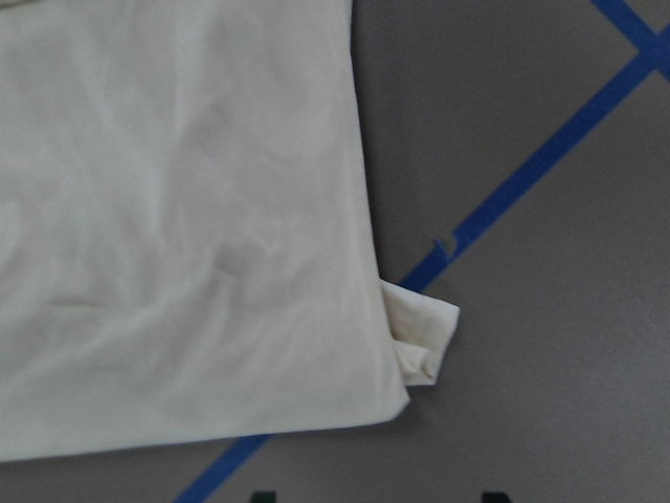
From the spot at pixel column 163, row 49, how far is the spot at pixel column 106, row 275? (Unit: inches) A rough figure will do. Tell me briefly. Straight line: 4 in.
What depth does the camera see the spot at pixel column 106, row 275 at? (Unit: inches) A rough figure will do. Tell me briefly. 9 in.
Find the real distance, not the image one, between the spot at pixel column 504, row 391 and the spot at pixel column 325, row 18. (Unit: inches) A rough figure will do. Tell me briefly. Approximately 7 in.
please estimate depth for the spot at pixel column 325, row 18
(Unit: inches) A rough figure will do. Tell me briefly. Its depth is about 8 in.
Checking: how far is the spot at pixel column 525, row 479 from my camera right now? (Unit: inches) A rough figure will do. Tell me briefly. The spot at pixel column 525, row 479 sits about 9 in away.
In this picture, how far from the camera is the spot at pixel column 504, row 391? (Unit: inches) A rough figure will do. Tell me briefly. Roughly 9 in from the viewpoint.
